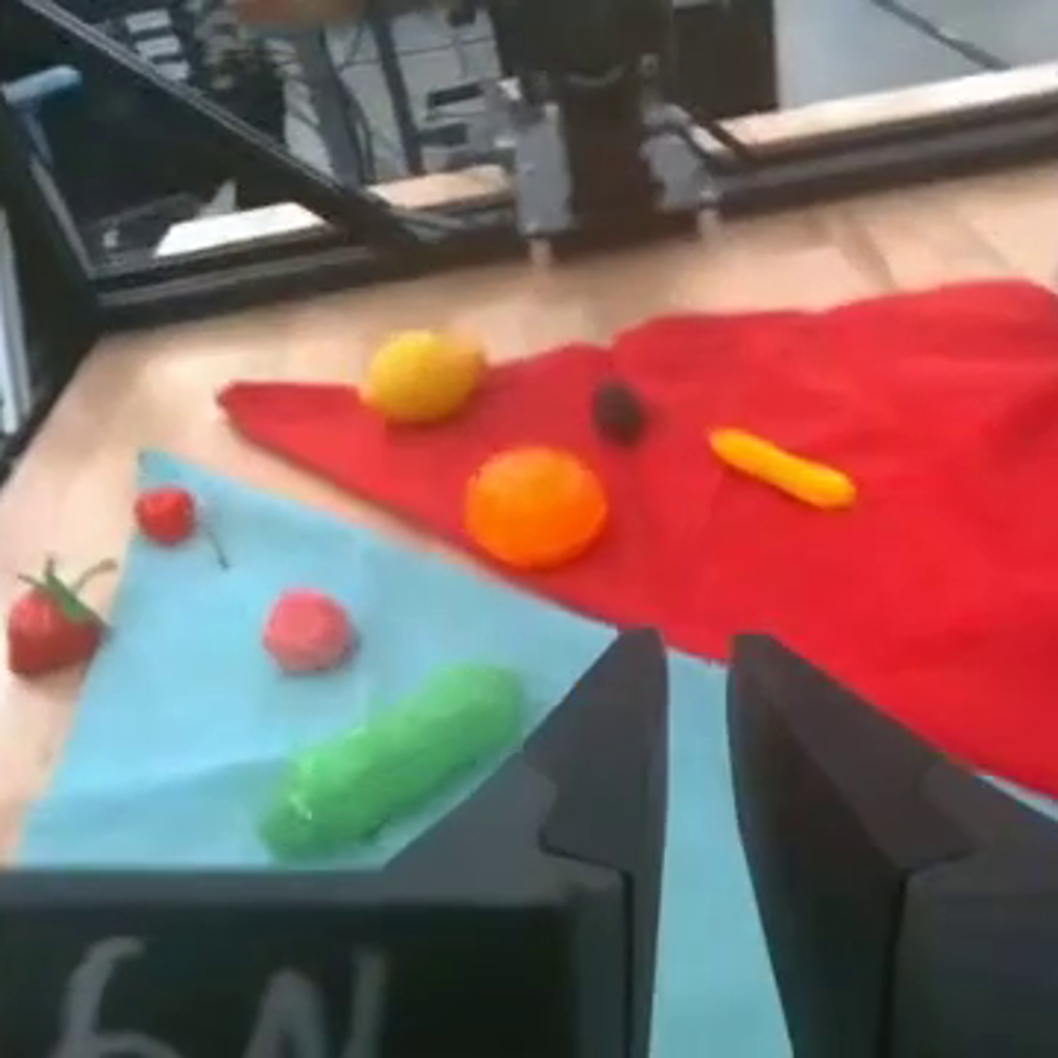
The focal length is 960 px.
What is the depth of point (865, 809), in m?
0.067
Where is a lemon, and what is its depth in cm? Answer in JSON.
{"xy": [424, 365], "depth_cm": 45.6}
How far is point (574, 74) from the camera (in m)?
0.558
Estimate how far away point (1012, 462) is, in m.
0.378
